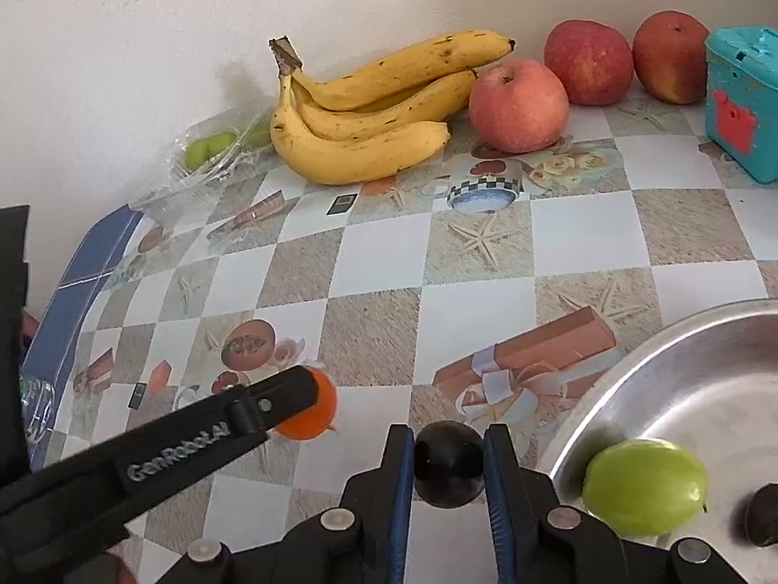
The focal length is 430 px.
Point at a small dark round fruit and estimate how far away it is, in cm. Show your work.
Location: (446, 447)
Edges: (448, 420), (448, 508)
Apparent size = 508 - 420 = 88 px
Physical size ~ 2.7 cm
Distance from the camera = focal length * physical size / apparent size = 430 * 2.7 / 88 = 13.2 cm
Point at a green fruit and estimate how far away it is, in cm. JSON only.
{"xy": [642, 486], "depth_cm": 13.7}
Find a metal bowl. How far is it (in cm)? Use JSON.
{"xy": [775, 390], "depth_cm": 15.8}
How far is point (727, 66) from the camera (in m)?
0.18
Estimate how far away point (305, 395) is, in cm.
17.5
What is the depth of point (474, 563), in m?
0.17
